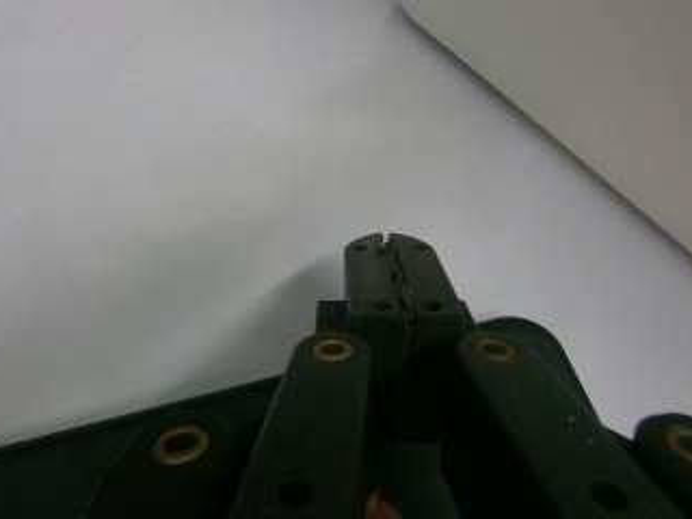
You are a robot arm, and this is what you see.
What is the depth value of the surface at <496, 85> (m)? Return JSON.
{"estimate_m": 0.153}
Order the surface at <422, 72> and the surface at <35, 396> by distance to the camera: which is closest? Return JSON.
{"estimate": "surface at <35, 396>"}
Please tell me the depth of the surface at <171, 232> as seen from the camera. In m, please. Return JSON.
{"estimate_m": 0.118}
Tell me the distance from the viewpoint to the surface at <215, 141>. In m, please. Return JSON.
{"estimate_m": 0.133}
What's the length of the vector from the surface at <496, 85> to the surface at <215, 141> (m)? Return JSON.
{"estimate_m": 0.091}
Now find how far the surface at <35, 396> is from the surface at <660, 171>. In m, please. Return JSON.
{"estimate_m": 0.162}
Is the surface at <437, 208> more than 0.099 meters from where the picture was taken? Return JSON.
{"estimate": true}
